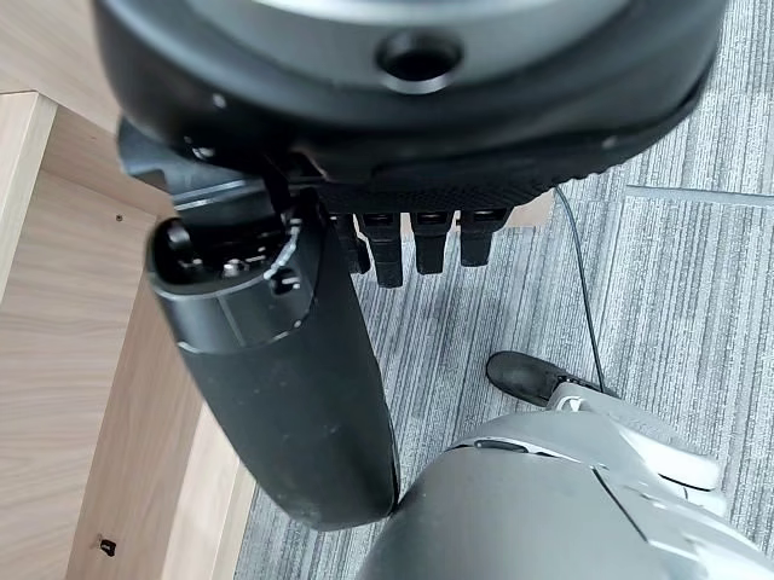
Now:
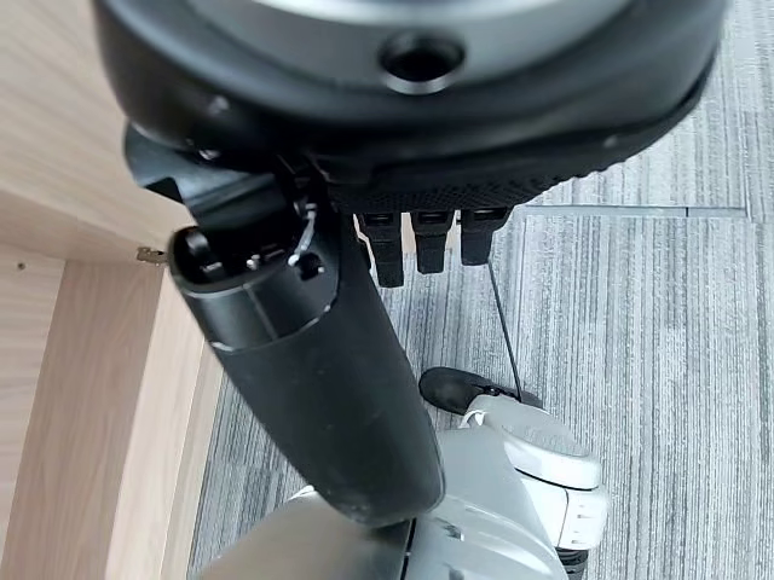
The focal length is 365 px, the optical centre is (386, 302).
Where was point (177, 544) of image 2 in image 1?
[242, 488]
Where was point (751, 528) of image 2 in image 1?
out of view
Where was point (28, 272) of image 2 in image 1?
[125, 224]
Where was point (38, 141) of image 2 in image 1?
hidden
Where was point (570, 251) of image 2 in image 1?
[672, 240]
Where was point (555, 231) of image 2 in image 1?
[657, 216]
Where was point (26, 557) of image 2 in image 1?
[105, 484]
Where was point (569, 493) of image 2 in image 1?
[687, 491]
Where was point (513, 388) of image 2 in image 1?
[591, 381]
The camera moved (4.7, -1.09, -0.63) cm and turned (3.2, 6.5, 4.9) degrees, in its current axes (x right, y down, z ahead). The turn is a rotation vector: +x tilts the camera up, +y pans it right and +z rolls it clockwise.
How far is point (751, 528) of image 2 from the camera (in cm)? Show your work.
Match in image 1: out of view, so can't triangulate
Depth ≈ 47.2 cm
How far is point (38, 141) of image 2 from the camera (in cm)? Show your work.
Match in image 1: hidden, so can't triangulate
Depth ≈ 27.1 cm
